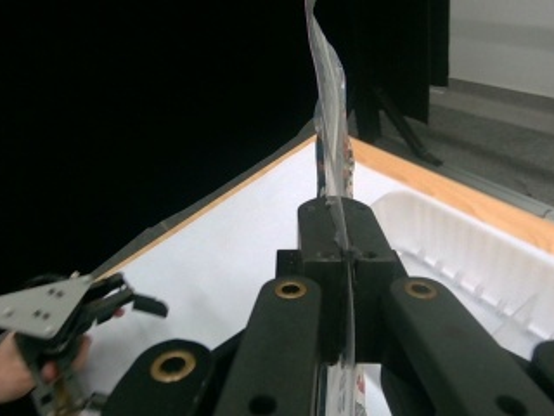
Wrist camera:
Measured from the camera, the tray at x=504, y=278 is thirty-four centimetres away.
From where the picture was taken, the point at x=158, y=172 is about one hundred twenty-eight centimetres away.
The z-distance from the camera to the point at x=504, y=227 is forty-six centimetres.
Looking through the camera, the point at x=173, y=96 is about one hundred twenty-one centimetres away.
The z-distance from the camera to the point at x=236, y=169 is one hundred fifty centimetres.
The distance from the camera to the point at x=409, y=58 comes out to one hundred thirty-eight centimetres.
Looking through the camera, the point at x=276, y=66 is about one hundred thirty-nine centimetres away.
From where the picture was taken, the point at x=359, y=359 is about eight centimetres away.
